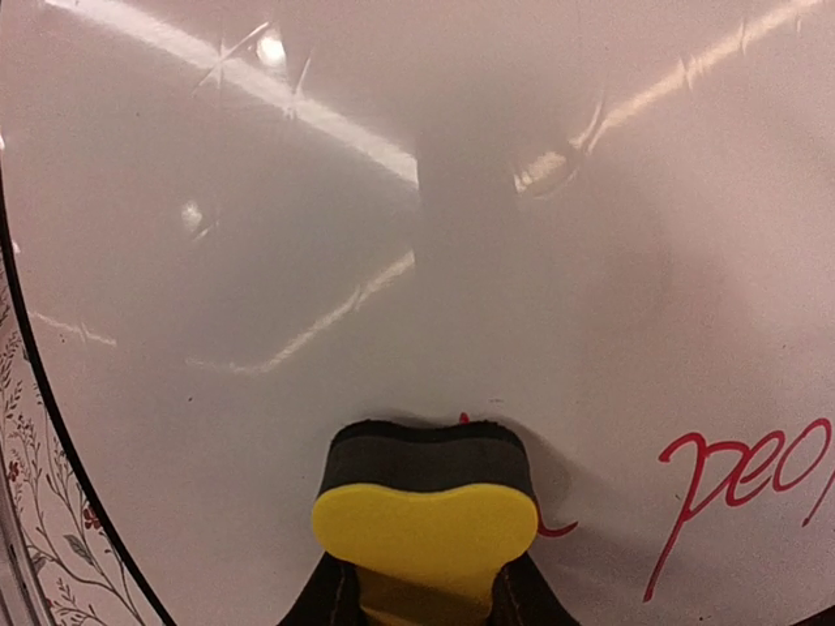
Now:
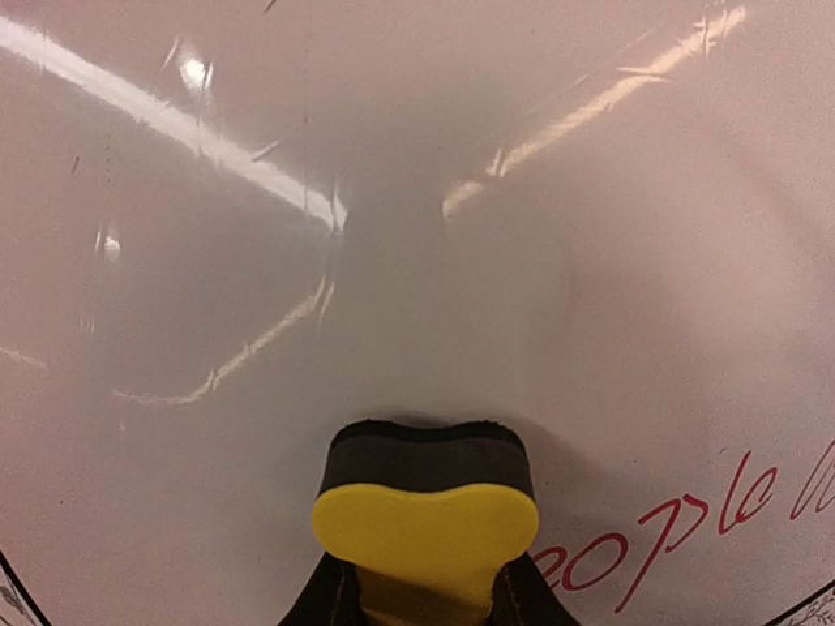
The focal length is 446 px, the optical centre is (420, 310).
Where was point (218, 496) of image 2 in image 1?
[441, 361]
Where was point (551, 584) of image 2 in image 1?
on the gripper
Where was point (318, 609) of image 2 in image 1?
on the gripper
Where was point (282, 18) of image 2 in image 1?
out of view
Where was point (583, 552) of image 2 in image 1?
[798, 437]
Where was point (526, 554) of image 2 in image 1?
on the gripper
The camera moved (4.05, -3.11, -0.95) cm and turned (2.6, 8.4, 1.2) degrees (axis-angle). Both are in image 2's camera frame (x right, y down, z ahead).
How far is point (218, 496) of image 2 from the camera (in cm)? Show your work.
In image 1: (441, 361)
Lens distortion: too large to triangulate
Depth by eye ≈ 9.3 cm
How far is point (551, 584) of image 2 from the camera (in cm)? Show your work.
In image 1: it moves with the camera, so can't triangulate
Depth by eye ≈ 10.6 cm
